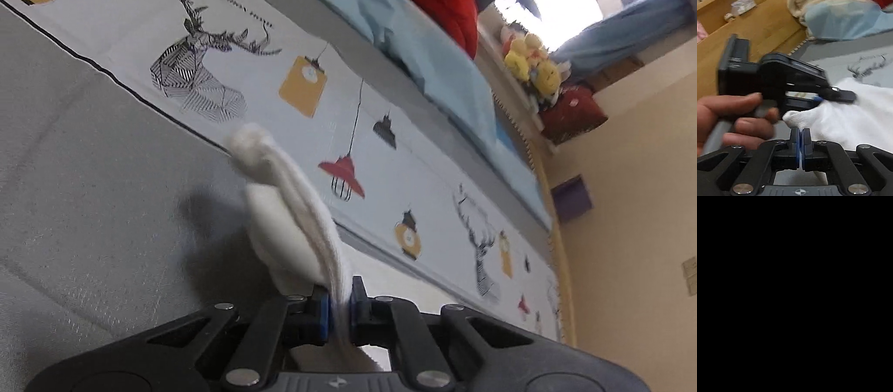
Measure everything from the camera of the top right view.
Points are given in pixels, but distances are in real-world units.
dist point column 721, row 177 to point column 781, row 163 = 3 cm
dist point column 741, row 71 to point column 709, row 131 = 8 cm
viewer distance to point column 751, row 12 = 112 cm
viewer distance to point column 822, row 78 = 21 cm
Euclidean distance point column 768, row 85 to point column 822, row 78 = 6 cm
